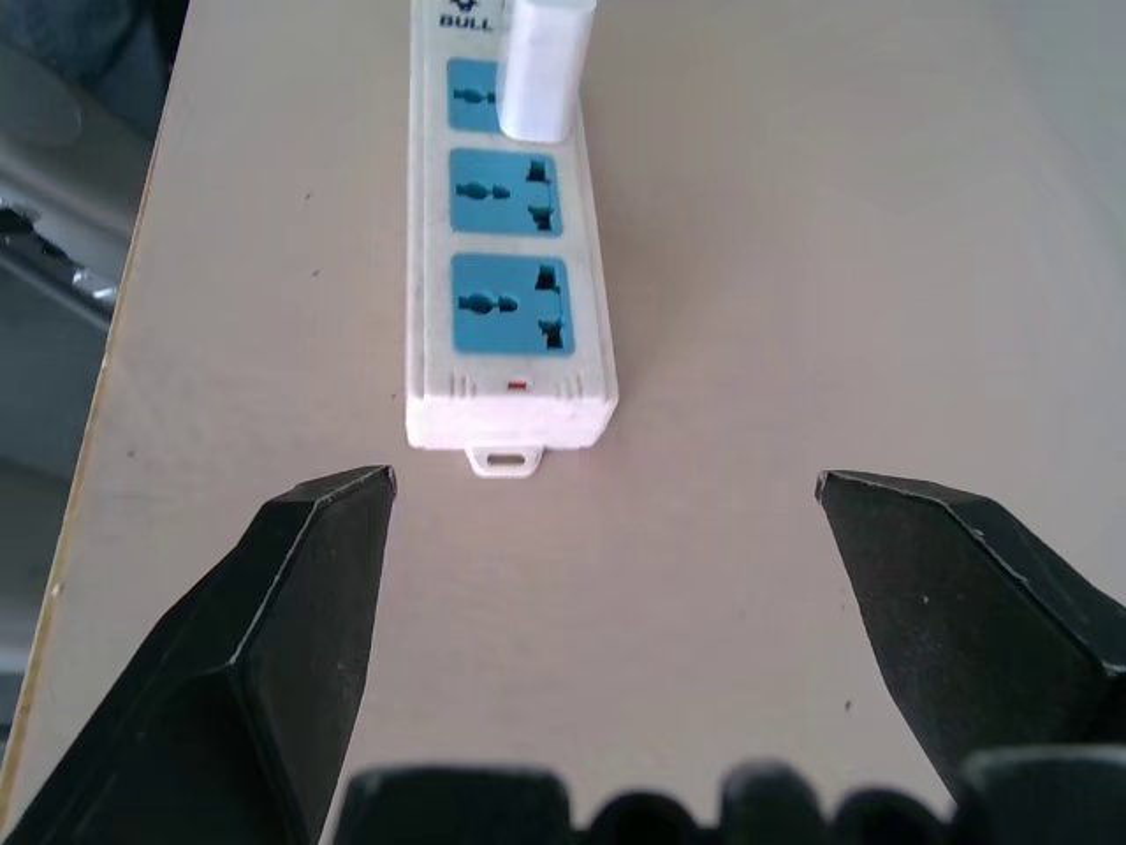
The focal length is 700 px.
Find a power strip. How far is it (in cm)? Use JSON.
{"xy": [511, 347], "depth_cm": 18.4}
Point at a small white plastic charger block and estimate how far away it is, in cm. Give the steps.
Pixel: (549, 30)
Edge pixels: (501, 60), (581, 75)
Span in the image = sqrt((581 - 501)**2 + (75 - 60)**2) = 81 px
Actual span ~ 2.4 cm
Distance from the camera = focal length * actual span / span in the image = 700 * 2.4 / 81 = 20.7 cm
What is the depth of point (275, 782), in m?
0.063
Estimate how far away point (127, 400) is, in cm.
20.3
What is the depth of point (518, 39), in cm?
19.3
